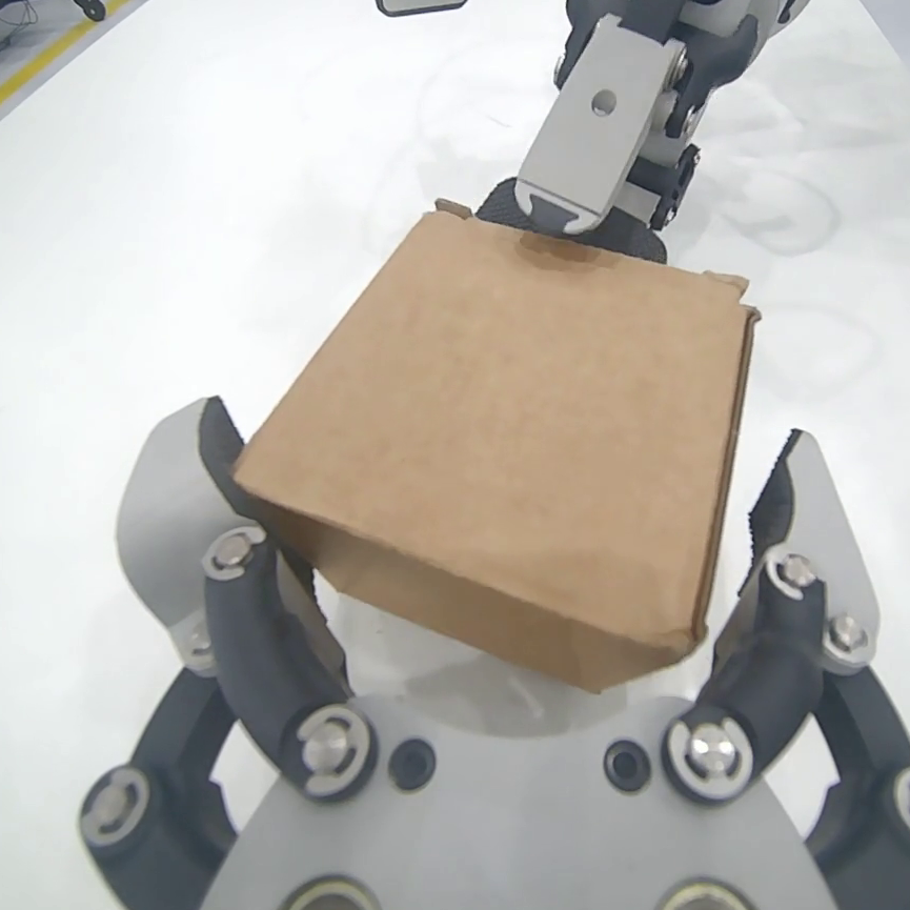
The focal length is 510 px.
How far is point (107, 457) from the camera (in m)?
0.170
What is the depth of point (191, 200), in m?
0.240
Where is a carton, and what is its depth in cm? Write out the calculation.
Pixel: (517, 437)
Opposite edges: (283, 397), (725, 498)
Apparent size = √((725 - 283)² + (498 - 397)²) = 453 px
Actual size ≈ 8.5 cm
Distance = focal length × actual size / apparent size = 510 × 8.5 / 453 = 9.6 cm
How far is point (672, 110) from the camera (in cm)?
14.9
